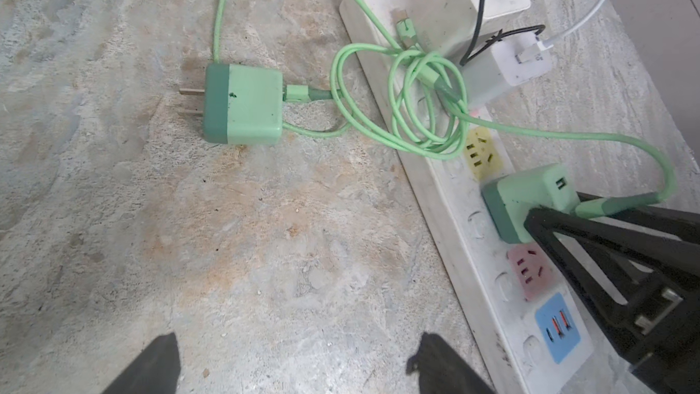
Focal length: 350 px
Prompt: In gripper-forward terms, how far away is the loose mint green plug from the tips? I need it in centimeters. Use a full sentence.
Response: Looking down the gripper's axis, the fingertips are behind the loose mint green plug by 12.3 centimeters.

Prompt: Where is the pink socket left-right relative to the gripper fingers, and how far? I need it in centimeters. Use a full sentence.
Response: Centering the tool tip on the pink socket calls for a sideways translation of 17.0 centimeters to the right.

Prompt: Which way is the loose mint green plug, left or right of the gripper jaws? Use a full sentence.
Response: The lateral correction needed for the loose mint green plug is to the left.

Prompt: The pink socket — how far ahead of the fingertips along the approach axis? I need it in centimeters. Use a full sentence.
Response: Looking down the gripper's axis, the fingertips are behind the pink socket by 13.1 centimeters.

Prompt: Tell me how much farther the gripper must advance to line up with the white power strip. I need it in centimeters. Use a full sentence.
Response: The approach depth from the fingertips to the white power strip is about 13.4 centimeters.

